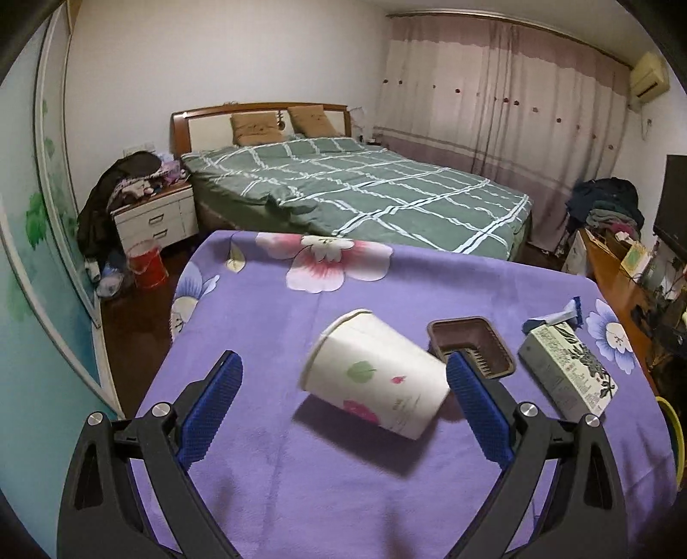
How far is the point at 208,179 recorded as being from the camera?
1.372m

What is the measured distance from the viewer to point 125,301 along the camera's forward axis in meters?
1.249

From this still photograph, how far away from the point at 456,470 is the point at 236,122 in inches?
90.13

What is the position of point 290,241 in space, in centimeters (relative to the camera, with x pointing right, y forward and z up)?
(-6.2, 32.1, 5.2)

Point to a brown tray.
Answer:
(470,348)

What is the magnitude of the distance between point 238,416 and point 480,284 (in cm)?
30.0

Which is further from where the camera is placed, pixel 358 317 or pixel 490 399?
pixel 358 317

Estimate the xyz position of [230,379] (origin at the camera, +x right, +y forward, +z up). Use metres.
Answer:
(-0.046, 0.098, -0.040)

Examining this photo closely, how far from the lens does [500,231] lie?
91.6cm

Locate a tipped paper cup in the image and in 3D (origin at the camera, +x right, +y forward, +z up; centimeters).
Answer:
(373, 379), at (1.9, 14.6, -5.6)

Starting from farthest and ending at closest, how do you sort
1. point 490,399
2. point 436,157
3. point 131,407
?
point 436,157 → point 131,407 → point 490,399

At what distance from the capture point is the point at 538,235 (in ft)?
7.214

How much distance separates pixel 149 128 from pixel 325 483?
2.213 meters

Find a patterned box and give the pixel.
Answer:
(566, 370)

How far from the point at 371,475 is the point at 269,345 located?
13.6 cm

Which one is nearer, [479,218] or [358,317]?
[358,317]

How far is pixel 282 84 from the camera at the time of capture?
6.238ft

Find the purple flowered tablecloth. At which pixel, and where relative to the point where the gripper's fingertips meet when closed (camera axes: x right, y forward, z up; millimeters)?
[301,473], offset (-25, 4, -85)

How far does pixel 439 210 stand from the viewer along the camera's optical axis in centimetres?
103.2

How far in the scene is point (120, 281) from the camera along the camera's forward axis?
126.9 cm

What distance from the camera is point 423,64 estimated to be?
2223 mm

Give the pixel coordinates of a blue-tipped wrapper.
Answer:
[557, 316]
